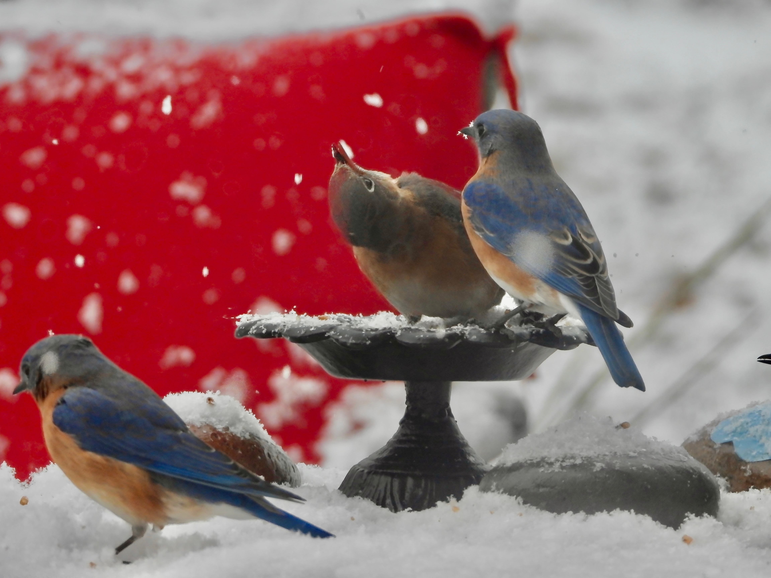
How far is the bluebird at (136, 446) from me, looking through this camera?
49.5 cm.
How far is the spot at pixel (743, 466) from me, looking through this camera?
65.7 cm.
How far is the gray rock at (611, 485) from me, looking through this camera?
55.8 cm.
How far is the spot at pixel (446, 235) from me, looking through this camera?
58.1 cm.
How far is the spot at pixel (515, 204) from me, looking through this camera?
55.0 cm.
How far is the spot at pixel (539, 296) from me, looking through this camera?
54.4 cm.
